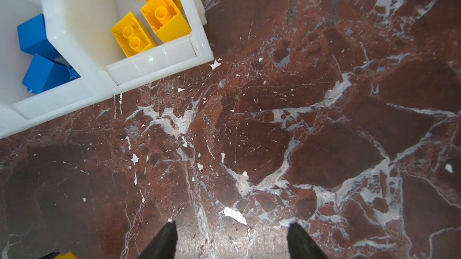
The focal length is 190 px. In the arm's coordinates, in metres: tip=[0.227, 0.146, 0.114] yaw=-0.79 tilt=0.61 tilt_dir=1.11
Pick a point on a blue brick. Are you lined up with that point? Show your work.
Blue brick: pixel (34, 43)
Going straight down, the gripper lands at: (250, 185)
Offset right in the picture ≈ -0.250 m
Offset up in the picture ≈ 0.155 m
Picture right, in the arm's axes = (cos(yaw), sin(yaw)) = (cos(-0.79), sin(-0.79)) = (0.704, -0.710)
Picture up, in the arm's axes = (-sin(yaw), cos(yaw)) = (0.710, 0.704)
Move = offset right * picture right + offset up * picture up = -0.250 * (0.704, -0.710) + 0.155 * (0.710, 0.704) = (-0.066, 0.287) m
New position = tip + move = (0.227, 0.146) + (-0.066, 0.287) = (0.161, 0.433) m
Distance to move = sqrt((-0.066)^2 + 0.287^2) = 0.294 m
Lined up (within 0.02 m)? 0.294 >= 0.02, so no
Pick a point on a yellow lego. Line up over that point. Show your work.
Yellow lego: pixel (130, 33)
Going straight down, the gripper lands at: (250, 185)
Offset right in the picture ≈ -0.134 m
Offset up in the picture ≈ 0.162 m
Picture right, in the arm's axes = (cos(yaw), sin(yaw)) = (cos(-0.79), sin(-0.79)) = (0.704, -0.710)
Picture up, in the arm's axes = (-sin(yaw), cos(yaw)) = (0.710, 0.704)
Move = offset right * picture right + offset up * picture up = -0.134 * (0.704, -0.710) + 0.162 * (0.710, 0.704) = (0.021, 0.209) m
New position = tip + move = (0.227, 0.146) + (0.021, 0.209) = (0.248, 0.355) m
Distance to move = sqrt(0.021^2 + 0.209^2) = 0.210 m
Lined up before the move (within 0.02 m)? 0.210 >= 0.02, so no
